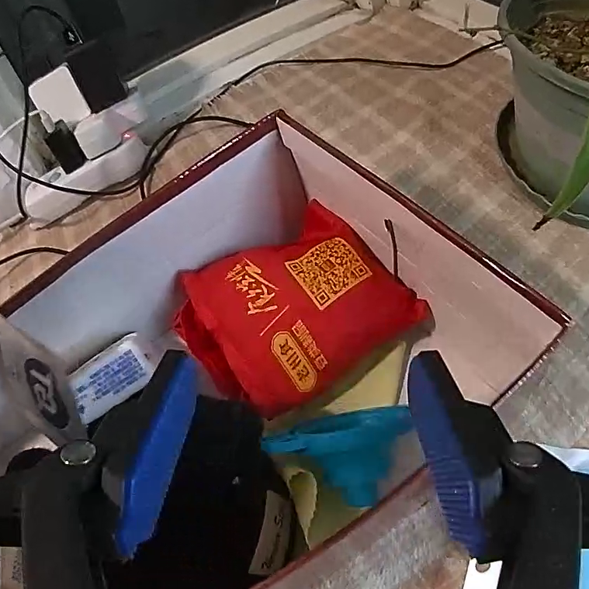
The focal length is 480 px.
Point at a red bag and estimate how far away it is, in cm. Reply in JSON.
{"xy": [298, 313], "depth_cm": 23.9}
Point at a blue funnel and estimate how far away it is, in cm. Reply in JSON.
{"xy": [354, 446], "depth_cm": 19.6}
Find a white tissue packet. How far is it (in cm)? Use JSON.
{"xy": [108, 378], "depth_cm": 23.4}
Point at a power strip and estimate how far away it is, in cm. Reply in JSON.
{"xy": [112, 173], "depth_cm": 39.7}
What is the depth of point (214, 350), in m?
0.26
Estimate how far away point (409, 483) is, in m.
0.13
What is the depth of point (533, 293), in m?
0.16
